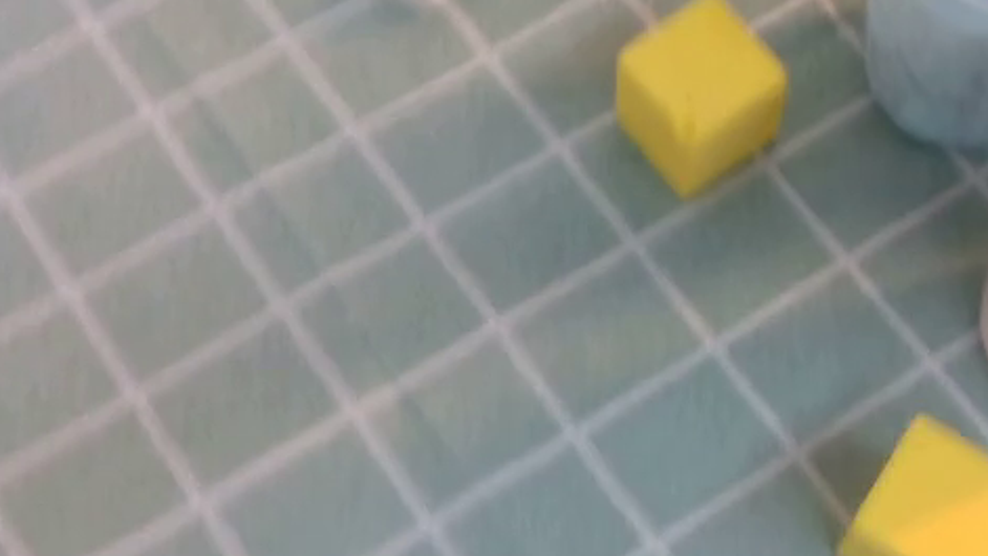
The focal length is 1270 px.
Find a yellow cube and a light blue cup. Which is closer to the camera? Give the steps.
Yellow cube: pixel (703, 84), depth ≈ 35.7 cm
Light blue cup: pixel (982, 1), depth ≈ 30.6 cm
Compare the depths: 30.6 < 35.7
Closer: light blue cup
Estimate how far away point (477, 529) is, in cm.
35.0
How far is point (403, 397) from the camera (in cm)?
36.3
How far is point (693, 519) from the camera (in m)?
0.351
